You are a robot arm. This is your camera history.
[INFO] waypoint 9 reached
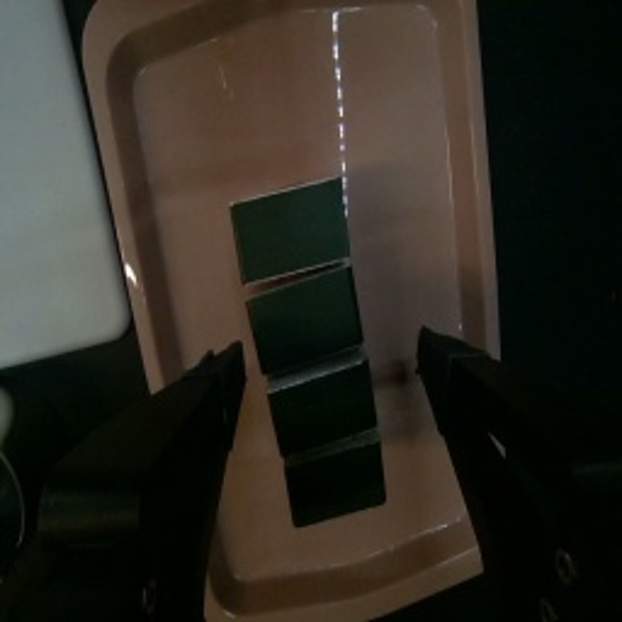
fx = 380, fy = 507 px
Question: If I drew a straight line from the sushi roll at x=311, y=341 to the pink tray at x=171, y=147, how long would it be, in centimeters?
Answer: That's roughly 9 centimeters.

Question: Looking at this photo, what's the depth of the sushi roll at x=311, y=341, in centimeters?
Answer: Looks like 13 centimeters.

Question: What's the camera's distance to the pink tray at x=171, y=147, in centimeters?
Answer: Looks like 16 centimeters.

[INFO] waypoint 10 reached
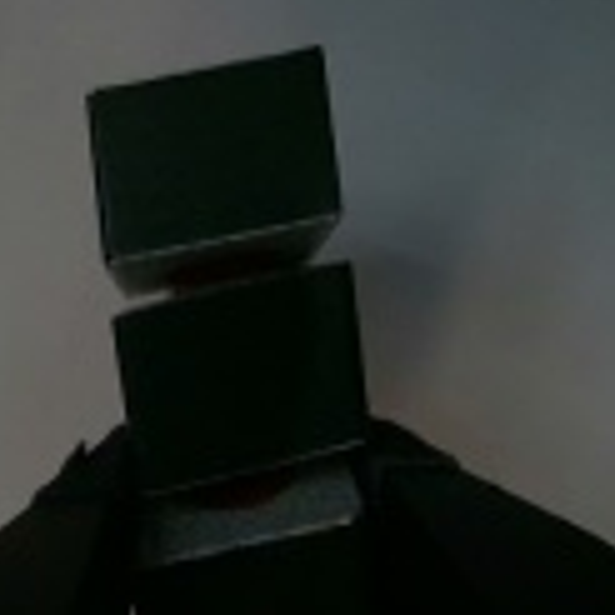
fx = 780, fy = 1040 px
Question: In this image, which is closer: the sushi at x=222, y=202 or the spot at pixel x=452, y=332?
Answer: The sushi at x=222, y=202 is the nearer one.

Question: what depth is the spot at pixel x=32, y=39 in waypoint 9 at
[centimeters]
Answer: About 15 centimeters from the camera.

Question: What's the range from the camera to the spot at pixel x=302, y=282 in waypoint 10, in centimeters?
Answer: It's about 11 centimeters away.

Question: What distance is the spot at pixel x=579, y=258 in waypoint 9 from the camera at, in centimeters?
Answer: The depth is 18 centimeters.

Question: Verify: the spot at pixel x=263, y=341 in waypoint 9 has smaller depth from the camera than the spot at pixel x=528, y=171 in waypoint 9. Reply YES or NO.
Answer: YES

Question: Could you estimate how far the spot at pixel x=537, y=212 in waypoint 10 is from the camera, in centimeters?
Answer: Estimated at 21 centimeters.

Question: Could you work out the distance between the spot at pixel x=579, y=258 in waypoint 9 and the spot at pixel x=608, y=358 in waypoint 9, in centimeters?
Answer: About 4 centimeters, straight-line.

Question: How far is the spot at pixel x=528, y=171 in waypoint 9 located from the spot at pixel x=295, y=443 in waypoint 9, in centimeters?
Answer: My estimate is 14 centimeters.

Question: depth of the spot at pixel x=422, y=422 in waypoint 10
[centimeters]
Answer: It's roughly 22 centimeters from the lens.

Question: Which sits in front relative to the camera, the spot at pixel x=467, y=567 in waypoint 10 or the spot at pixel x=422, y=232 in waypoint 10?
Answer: It's the spot at pixel x=467, y=567 in waypoint 10.

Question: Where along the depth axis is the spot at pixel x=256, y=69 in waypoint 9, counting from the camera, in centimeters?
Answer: It's roughly 16 centimeters from the lens.

